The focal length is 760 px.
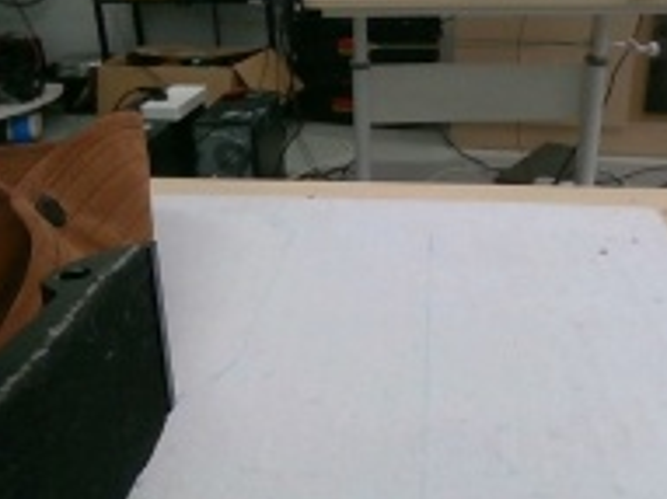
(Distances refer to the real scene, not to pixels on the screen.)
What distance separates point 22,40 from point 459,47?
1.785 m

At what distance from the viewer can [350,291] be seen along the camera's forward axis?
0.337 meters

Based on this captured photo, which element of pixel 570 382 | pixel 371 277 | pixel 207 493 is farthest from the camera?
pixel 371 277

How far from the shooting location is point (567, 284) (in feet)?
1.092

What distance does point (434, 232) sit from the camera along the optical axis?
0.393 meters

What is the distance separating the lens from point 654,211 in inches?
16.06

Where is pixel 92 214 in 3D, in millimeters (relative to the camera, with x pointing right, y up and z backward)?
(-87, 13, -285)

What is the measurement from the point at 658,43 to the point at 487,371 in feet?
8.011

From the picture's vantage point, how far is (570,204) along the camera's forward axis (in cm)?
44.9

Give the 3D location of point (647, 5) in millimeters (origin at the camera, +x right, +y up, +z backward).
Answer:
(581, 452, -1350)

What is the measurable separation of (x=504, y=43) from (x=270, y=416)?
241.2 centimetres

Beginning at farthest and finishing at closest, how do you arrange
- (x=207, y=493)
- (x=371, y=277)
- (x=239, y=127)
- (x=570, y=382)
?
(x=239, y=127) > (x=371, y=277) > (x=570, y=382) > (x=207, y=493)

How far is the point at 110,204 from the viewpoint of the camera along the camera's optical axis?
0.958 ft

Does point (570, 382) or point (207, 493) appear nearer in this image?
point (207, 493)

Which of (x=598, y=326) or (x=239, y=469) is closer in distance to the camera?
(x=239, y=469)

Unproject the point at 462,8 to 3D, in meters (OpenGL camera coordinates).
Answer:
(0.242, 0.447, -1.389)

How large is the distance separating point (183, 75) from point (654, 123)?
160.8cm

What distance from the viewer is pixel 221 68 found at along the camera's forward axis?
103.98 inches

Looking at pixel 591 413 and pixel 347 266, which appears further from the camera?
pixel 347 266

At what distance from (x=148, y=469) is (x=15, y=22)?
139.35 inches

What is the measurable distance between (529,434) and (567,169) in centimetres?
213.3

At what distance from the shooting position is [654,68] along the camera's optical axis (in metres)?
2.437

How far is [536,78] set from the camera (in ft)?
6.274
